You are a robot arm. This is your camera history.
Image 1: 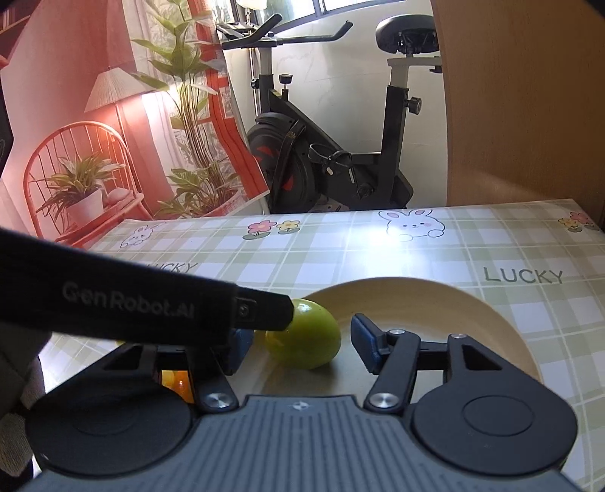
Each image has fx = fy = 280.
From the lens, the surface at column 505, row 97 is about thirty centimetres away.
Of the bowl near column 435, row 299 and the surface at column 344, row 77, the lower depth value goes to the bowl near column 435, row 299.
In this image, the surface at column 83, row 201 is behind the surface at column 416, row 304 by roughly fifty-three centimetres.
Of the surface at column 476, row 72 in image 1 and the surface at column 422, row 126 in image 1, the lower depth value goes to the surface at column 476, row 72 in image 1.
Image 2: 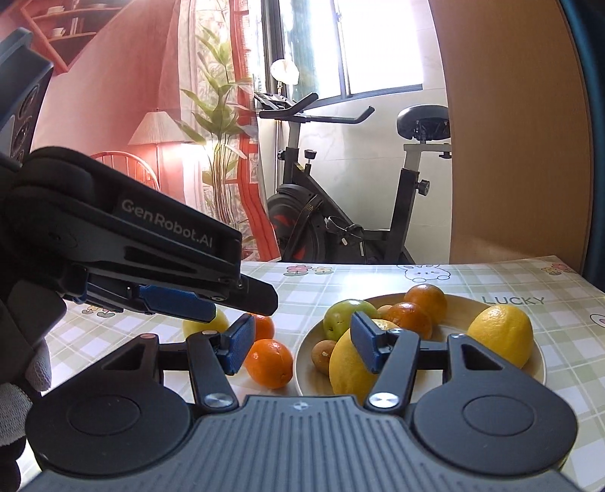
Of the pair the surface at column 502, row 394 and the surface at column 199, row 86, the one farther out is the surface at column 199, row 86.
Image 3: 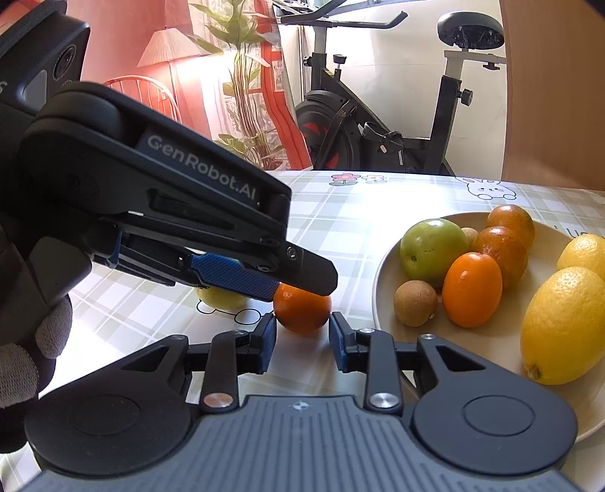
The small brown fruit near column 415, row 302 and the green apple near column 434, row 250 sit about four centimetres from each other.
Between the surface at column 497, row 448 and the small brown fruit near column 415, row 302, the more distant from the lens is the small brown fruit near column 415, row 302.
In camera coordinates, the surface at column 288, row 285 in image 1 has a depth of twenty-seven centimetres.
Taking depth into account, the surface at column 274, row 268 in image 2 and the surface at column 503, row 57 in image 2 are sixty-one centimetres apart.
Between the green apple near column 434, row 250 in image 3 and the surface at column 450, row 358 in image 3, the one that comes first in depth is the surface at column 450, row 358 in image 3.
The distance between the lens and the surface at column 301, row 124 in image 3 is one hundred twenty-three centimetres.
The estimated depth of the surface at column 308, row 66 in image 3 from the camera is one hundred five centimetres.
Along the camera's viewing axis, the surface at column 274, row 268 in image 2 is forty-nine centimetres out.
